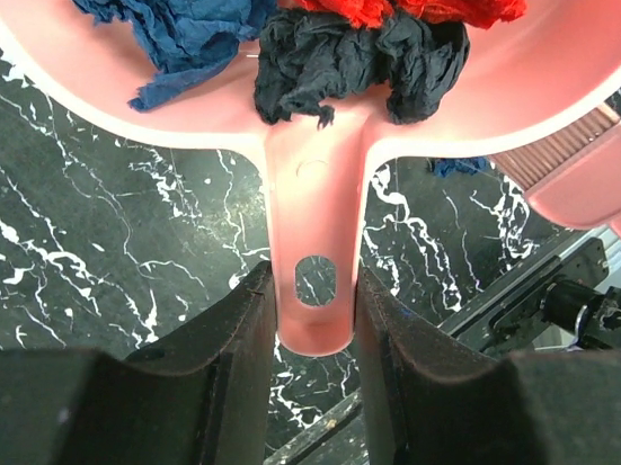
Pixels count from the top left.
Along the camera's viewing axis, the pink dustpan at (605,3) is 3.6 inches out.
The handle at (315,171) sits 1.8 inches from the gripper's fingertips.
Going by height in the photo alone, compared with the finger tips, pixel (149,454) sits lower.
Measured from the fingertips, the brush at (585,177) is 9.1 inches away.
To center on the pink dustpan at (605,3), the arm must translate right.
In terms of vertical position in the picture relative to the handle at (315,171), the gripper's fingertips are further down.
